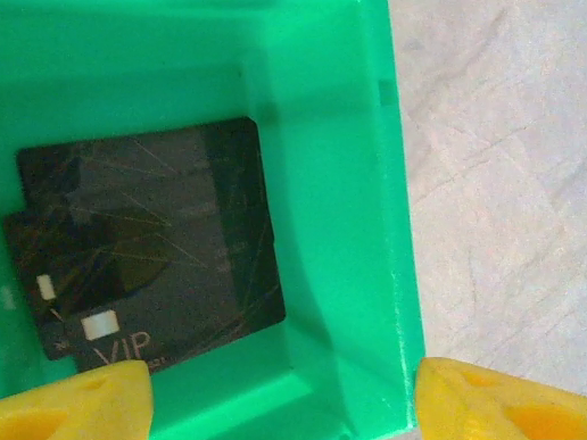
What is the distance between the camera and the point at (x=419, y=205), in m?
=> 0.243 metres
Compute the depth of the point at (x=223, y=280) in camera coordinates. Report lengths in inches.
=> 7.2 inches
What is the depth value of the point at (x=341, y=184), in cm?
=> 14.8 centimetres
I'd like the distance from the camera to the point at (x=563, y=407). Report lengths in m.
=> 0.070 metres
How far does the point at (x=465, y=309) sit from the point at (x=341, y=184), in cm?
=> 16.4 centimetres
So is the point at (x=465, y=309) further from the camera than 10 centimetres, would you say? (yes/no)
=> Yes
